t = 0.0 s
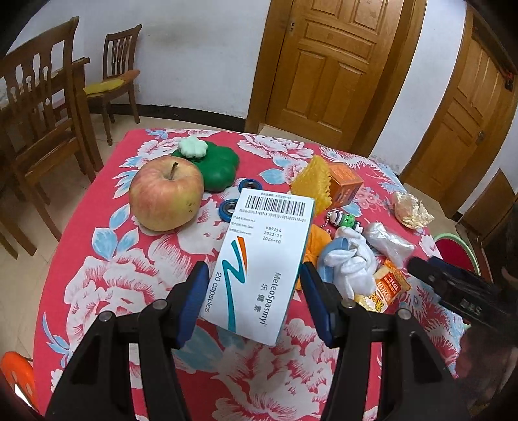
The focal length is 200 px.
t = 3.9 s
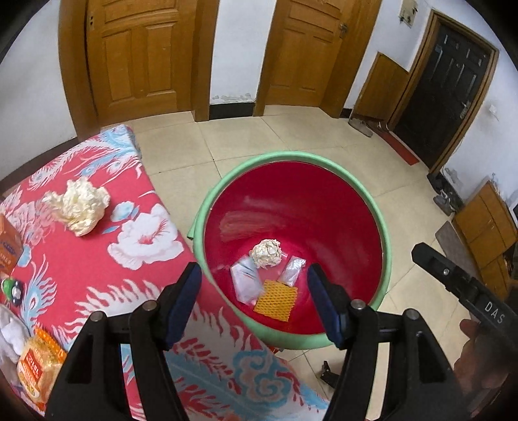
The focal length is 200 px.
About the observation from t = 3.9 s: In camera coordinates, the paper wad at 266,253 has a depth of 0.415 m.
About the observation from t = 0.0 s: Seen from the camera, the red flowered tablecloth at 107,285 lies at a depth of 0.139 m.
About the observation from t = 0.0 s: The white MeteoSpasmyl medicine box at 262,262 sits 0.114 m from the camera.
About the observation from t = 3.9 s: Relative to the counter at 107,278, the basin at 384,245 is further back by 0.094 m.
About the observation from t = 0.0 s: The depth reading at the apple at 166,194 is 0.150 m.
